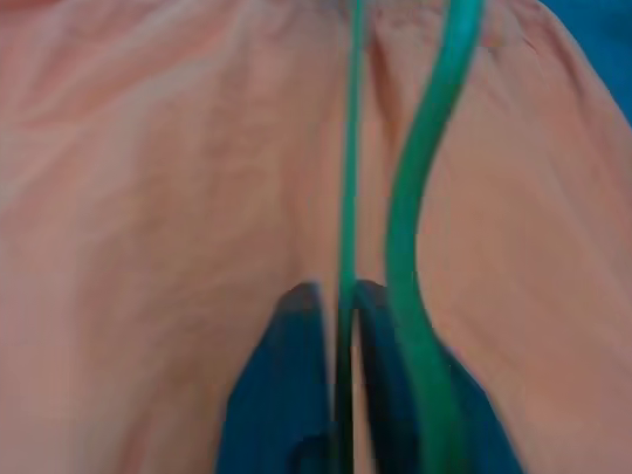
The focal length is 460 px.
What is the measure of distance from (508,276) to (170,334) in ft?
0.422

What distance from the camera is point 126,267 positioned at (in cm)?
15.8

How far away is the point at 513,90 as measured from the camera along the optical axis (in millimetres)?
220

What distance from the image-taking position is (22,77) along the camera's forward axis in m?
0.205

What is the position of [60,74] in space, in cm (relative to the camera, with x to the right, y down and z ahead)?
(-11.5, -7.4, 20.5)

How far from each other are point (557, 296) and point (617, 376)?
34 mm

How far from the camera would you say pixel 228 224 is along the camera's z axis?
17.7cm

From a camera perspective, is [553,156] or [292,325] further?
[553,156]

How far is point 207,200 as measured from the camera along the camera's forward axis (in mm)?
178

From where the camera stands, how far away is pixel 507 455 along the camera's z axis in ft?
0.208

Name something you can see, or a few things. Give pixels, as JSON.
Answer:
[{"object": "wire", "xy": [349, 206]}]

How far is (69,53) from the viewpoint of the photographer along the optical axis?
0.211 meters

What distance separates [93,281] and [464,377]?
129 millimetres

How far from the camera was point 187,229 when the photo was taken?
0.171m

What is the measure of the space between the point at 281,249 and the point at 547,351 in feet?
0.349

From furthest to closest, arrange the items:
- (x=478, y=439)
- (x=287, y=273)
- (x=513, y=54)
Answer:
(x=513, y=54)
(x=287, y=273)
(x=478, y=439)

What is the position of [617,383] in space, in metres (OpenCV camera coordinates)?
(0.109, 0.053, 0.167)

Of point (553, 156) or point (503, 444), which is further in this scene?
point (553, 156)
